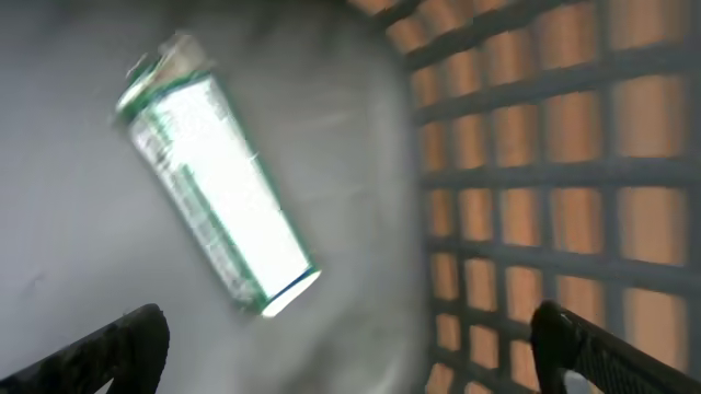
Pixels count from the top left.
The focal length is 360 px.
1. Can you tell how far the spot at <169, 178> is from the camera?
About 0.149 meters.
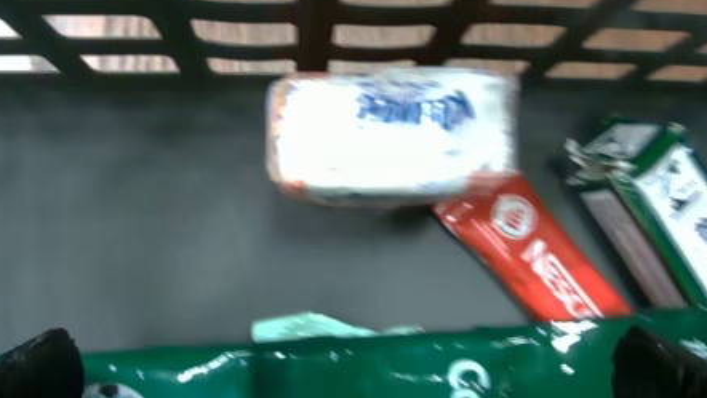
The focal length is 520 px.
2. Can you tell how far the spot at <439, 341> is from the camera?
About 0.140 meters.
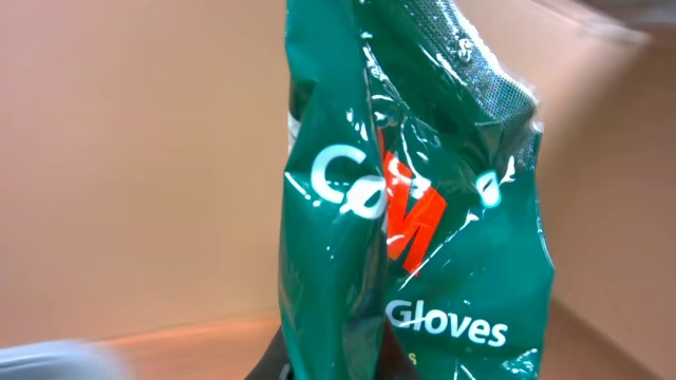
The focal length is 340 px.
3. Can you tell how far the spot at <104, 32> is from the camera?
About 0.428 meters.
